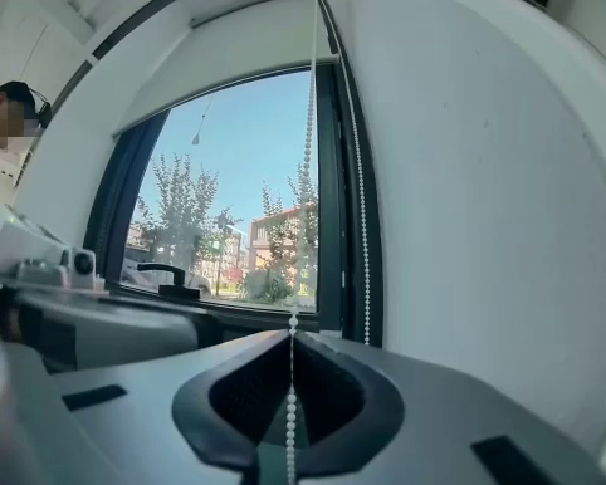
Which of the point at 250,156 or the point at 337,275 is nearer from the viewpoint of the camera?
the point at 337,275

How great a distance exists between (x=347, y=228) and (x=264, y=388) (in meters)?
0.247

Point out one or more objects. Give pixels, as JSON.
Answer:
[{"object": "white wall", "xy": [494, 200]}]

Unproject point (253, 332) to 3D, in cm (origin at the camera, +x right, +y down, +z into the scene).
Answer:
(-7.5, 13.9, 27.0)

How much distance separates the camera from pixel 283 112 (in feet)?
1.391

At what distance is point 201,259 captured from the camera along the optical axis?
38.1 cm

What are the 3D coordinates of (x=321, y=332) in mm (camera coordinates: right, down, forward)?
(26, 125, 251)

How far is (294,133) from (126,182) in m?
0.550

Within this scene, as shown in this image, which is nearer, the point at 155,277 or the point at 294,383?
the point at 294,383

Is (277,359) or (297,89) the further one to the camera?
(297,89)

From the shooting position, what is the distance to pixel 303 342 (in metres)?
0.091

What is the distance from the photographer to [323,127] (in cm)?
33.9

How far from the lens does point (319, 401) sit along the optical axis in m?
0.078

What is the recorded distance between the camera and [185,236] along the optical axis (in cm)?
40.0

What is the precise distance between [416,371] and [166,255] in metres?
0.508

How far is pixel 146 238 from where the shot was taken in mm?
423

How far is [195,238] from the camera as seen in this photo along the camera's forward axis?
0.394m

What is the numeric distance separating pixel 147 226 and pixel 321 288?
493mm
